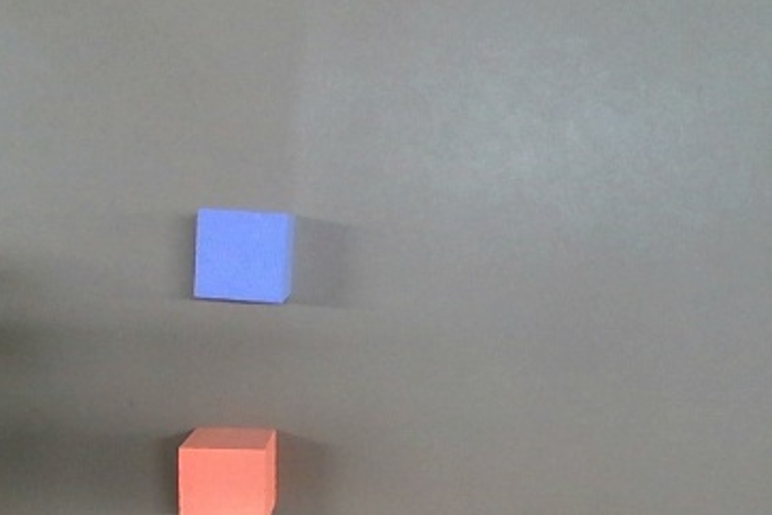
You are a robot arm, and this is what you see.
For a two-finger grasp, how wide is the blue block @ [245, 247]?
Looks like 6.4 cm.

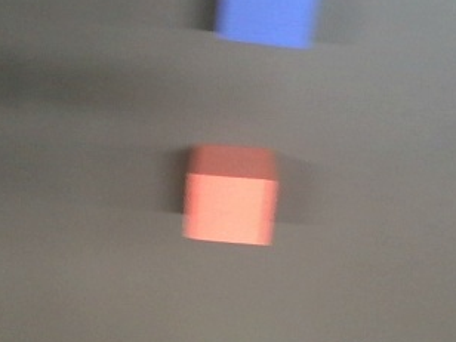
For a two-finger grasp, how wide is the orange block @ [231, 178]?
Looks like 7.0 cm.

